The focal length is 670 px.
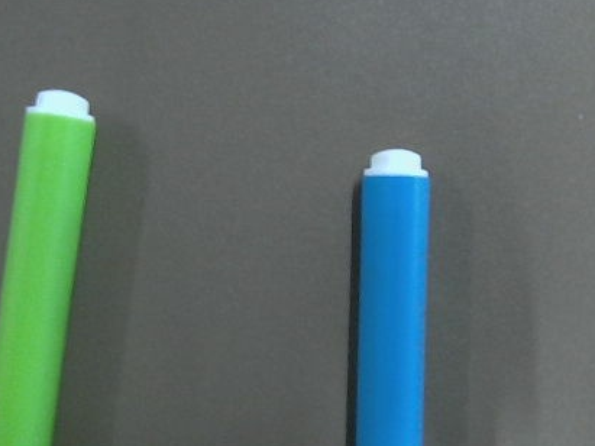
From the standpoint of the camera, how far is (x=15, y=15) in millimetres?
160

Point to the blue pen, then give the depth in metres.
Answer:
[391, 348], 0.148 metres

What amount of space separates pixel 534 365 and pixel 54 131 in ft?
0.411

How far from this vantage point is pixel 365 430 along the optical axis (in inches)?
5.93

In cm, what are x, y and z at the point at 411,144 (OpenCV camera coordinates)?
(2.8, -1.9, 16.3)

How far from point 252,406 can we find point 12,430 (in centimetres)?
5.3

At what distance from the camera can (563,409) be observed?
165mm

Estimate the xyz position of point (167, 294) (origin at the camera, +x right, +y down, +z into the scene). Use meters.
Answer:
(-0.031, 0.017, 0.163)

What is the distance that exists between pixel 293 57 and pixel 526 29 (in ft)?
0.193

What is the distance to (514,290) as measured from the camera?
16.4 cm

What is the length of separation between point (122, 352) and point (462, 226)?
3.45 inches

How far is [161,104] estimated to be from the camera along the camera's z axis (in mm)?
162

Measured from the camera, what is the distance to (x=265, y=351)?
0.536 feet

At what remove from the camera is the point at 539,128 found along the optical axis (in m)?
0.164

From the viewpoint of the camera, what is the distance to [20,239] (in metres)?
0.147
